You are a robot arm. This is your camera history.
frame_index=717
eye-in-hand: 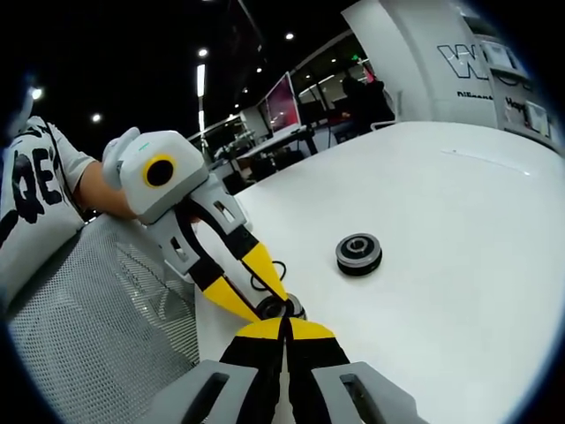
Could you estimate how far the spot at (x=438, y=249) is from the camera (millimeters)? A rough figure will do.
132

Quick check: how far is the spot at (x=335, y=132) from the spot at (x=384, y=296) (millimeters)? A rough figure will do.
2062

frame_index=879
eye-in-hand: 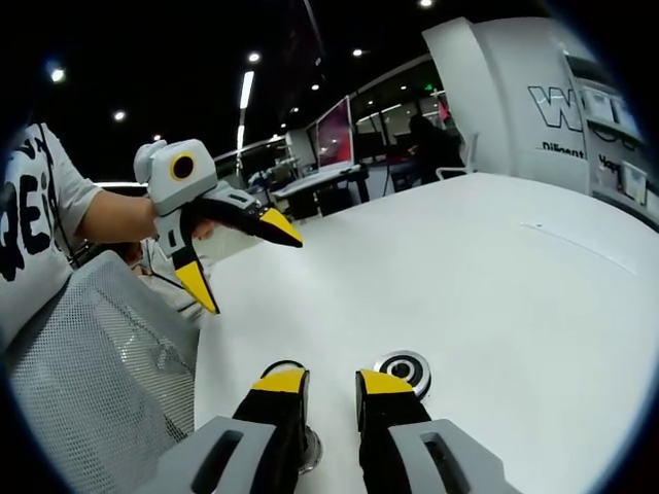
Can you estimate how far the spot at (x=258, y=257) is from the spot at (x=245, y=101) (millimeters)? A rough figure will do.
3280

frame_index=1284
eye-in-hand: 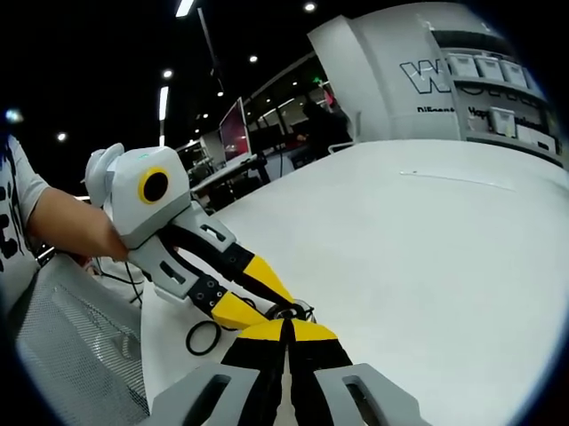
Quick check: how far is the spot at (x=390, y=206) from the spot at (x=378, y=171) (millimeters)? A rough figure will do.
208

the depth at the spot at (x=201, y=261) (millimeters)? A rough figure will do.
308

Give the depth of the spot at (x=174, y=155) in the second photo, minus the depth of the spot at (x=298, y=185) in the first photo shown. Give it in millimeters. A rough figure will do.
-274

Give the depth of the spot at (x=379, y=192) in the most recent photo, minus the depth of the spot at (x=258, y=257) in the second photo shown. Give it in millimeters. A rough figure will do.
-136

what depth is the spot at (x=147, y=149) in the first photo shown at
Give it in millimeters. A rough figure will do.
104

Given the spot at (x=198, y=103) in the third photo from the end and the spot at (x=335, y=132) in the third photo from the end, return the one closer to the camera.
spot at (x=335, y=132) in the third photo from the end

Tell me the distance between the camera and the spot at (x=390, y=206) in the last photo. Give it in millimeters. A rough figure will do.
261

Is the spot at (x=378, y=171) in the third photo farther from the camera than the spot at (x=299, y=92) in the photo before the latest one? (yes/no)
No.

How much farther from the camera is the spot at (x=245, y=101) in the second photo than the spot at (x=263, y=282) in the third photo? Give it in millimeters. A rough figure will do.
2273

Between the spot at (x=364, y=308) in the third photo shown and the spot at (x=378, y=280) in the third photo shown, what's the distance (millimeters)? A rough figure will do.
33

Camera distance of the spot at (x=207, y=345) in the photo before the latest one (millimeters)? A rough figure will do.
231

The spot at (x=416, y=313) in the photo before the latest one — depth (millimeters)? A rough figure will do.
203

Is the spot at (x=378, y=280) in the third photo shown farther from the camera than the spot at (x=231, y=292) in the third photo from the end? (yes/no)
Yes.

